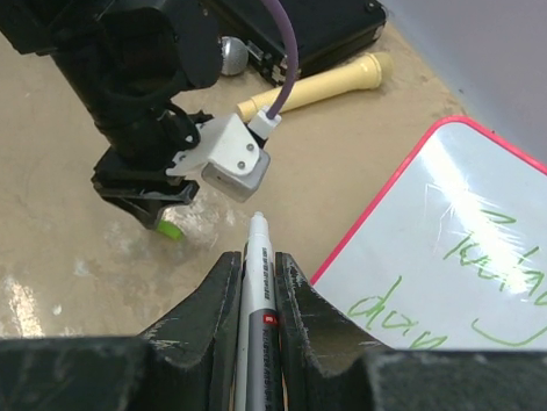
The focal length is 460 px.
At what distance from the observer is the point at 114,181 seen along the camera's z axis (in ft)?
1.27

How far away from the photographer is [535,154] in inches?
24.92

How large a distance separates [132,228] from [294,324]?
44.3cm

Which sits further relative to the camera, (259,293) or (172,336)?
(259,293)

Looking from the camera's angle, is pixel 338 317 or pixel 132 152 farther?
pixel 132 152

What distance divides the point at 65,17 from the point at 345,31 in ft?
1.42

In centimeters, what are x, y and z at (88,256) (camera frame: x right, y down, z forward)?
(-19.6, 5.4, 47.9)

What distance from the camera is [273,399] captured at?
9.5 centimetres

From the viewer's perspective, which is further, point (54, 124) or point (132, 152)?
point (54, 124)

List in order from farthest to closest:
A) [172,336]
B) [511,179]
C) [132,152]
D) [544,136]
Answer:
[544,136] > [511,179] > [132,152] > [172,336]

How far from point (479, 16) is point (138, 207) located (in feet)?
1.76

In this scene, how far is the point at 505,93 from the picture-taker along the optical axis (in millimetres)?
643

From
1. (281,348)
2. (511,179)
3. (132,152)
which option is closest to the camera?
(281,348)

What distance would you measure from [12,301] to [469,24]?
0.68 meters

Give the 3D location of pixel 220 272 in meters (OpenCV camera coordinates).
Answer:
(-0.014, 0.018, 0.122)

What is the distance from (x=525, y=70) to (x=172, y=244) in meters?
0.51

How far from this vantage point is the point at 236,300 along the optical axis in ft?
0.35

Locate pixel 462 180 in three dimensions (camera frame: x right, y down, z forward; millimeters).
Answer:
(166, -22, 402)

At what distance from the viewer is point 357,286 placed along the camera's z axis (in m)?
0.42

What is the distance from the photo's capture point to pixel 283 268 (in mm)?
126

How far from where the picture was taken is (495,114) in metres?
0.67

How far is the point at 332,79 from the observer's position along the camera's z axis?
2.016ft

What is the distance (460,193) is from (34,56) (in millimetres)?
563
